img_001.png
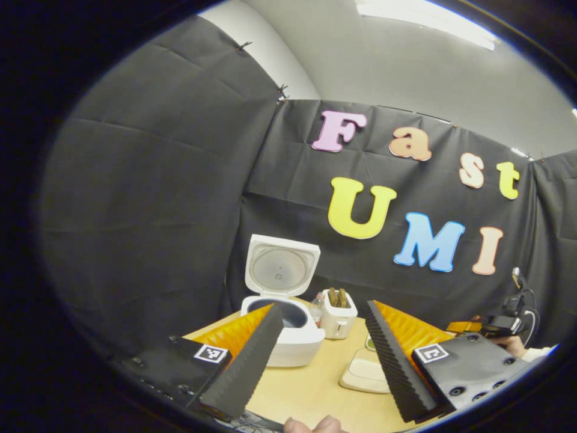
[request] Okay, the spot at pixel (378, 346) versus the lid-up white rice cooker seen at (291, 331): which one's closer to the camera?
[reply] spot at pixel (378, 346)
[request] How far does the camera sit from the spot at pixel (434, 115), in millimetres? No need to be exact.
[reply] 2007
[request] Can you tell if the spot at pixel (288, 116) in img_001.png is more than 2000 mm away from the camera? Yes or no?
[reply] no
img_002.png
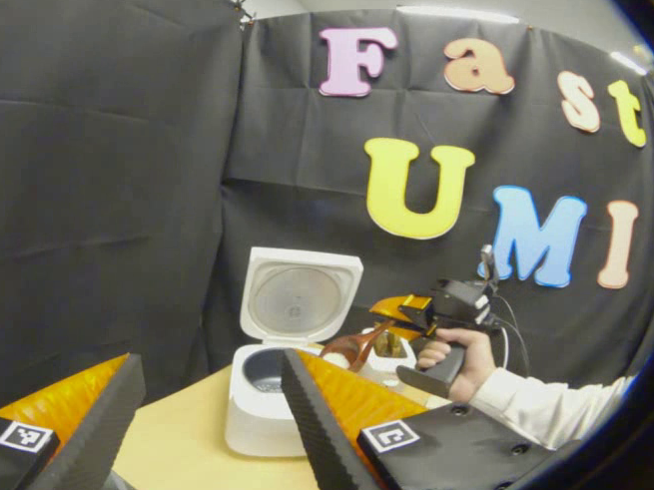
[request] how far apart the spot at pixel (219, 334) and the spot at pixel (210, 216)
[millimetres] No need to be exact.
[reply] 572
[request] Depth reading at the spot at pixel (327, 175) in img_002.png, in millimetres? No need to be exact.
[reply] 1081
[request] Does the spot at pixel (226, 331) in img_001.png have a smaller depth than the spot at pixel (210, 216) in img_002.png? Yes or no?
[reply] yes
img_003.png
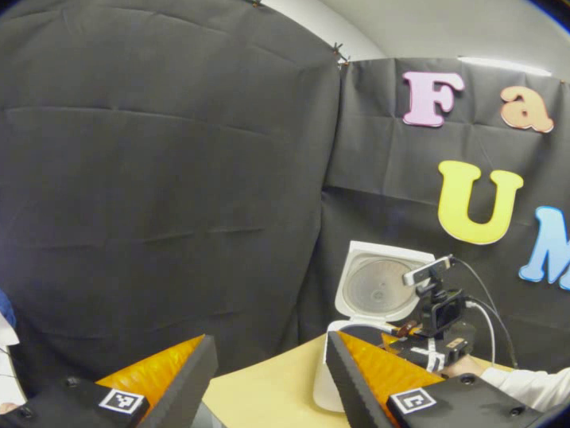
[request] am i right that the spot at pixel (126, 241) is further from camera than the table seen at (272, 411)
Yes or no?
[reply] yes
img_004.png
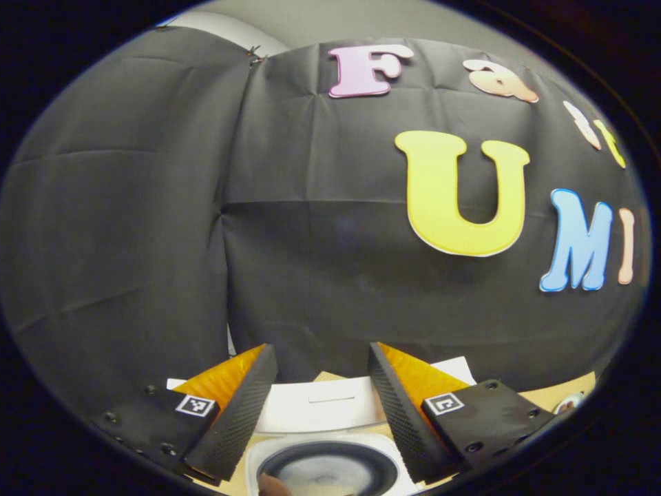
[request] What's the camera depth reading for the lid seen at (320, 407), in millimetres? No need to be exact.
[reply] 100
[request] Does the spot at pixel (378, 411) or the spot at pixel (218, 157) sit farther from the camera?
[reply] spot at pixel (218, 157)
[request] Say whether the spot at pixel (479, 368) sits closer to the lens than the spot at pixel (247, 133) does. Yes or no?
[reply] yes
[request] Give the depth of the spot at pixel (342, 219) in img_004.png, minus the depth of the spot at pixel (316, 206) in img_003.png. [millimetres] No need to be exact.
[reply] -668
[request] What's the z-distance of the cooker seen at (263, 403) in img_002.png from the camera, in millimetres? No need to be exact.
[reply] 494
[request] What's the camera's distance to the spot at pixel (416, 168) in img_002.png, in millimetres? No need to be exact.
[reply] 996
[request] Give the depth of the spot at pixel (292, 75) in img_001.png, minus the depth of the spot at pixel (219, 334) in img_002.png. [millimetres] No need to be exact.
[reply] 620
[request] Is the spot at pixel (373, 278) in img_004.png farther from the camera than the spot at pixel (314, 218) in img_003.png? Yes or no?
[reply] no
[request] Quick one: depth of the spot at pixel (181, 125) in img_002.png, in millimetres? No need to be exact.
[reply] 882
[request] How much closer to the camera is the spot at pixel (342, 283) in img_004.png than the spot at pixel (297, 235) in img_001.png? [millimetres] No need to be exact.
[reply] 519
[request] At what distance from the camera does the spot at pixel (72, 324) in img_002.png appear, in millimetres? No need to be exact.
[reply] 628
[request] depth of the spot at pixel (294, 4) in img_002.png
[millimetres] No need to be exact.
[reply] 2197
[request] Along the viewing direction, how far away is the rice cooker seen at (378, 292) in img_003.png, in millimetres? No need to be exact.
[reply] 669
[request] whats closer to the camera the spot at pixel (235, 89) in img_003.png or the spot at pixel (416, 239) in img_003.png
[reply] spot at pixel (235, 89) in img_003.png
